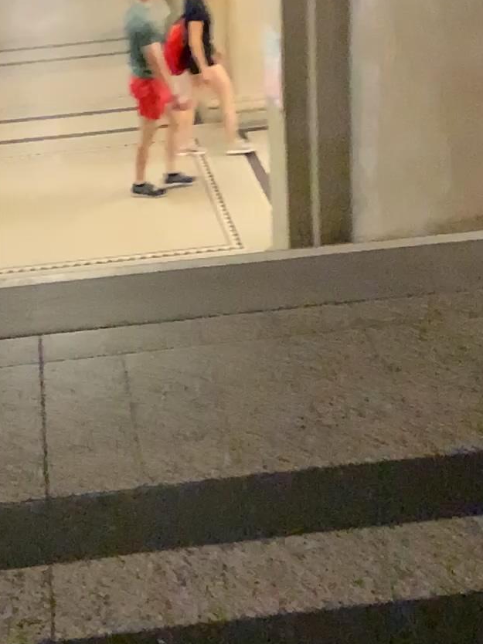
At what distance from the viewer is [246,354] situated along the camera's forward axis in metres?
3.05

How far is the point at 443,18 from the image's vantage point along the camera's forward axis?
4.73m

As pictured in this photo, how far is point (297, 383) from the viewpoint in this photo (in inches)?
115

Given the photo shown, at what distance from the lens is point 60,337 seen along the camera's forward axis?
10.3 feet

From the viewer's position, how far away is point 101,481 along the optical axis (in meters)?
2.60

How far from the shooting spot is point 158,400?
9.42 feet

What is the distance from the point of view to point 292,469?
2621 mm

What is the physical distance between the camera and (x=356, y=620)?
7.27 ft

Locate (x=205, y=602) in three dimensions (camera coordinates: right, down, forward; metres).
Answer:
(-0.07, 0.49, 2.26)

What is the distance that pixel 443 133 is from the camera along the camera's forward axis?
196 inches
